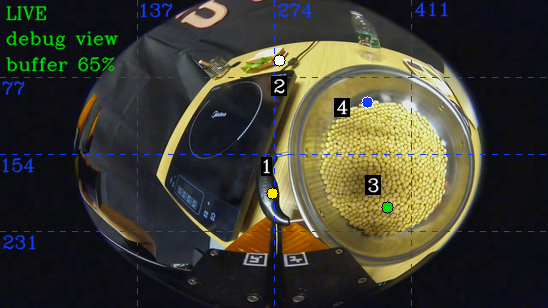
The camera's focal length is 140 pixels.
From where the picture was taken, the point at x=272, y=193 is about 12 centimeters away.
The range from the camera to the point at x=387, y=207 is 11 centimeters.
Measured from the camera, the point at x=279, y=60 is 32 centimeters away.
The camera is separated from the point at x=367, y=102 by 17 centimeters.
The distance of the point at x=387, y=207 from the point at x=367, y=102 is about 18 centimeters.
